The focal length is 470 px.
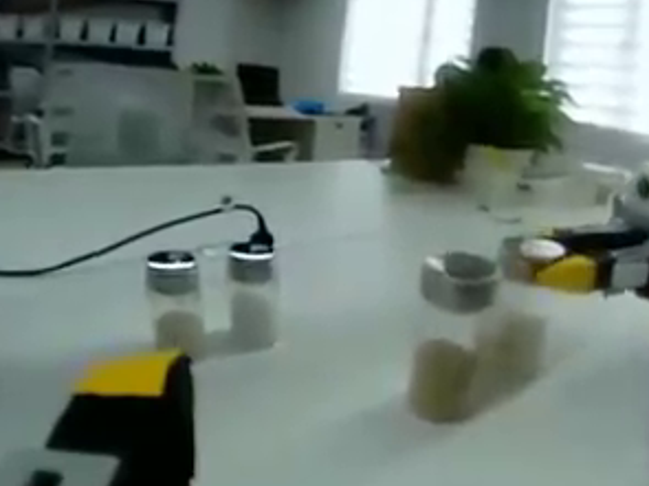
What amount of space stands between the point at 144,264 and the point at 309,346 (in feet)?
0.863

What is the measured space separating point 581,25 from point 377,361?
269.0 centimetres

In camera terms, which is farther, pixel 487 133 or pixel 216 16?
pixel 216 16

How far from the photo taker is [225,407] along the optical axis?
333mm

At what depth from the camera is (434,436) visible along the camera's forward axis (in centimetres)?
31.0

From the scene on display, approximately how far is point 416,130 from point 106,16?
14.555 ft

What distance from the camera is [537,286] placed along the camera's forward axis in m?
0.331

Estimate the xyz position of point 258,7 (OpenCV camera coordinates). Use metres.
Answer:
(-0.900, -2.741, 4.964)

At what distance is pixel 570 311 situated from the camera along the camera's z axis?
19.70 inches

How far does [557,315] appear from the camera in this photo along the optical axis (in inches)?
19.35

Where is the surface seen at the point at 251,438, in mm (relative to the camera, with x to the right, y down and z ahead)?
(-56, 139, 303)

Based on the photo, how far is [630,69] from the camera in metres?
1.994

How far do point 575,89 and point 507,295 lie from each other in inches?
101.09

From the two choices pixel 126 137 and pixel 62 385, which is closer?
pixel 62 385

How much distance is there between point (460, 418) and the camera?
1.074 feet

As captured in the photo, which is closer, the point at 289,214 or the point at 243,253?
the point at 243,253

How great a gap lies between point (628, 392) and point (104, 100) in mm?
1544

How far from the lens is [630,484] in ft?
0.757

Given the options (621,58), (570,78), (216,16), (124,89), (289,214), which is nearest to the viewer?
(289,214)

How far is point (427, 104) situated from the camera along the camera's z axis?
1.138 metres

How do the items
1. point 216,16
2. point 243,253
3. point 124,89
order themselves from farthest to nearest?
1. point 216,16
2. point 124,89
3. point 243,253

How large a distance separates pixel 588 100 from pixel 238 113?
77.45 inches

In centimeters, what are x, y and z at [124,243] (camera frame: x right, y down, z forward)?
(-25.7, 1.0, 54.9)
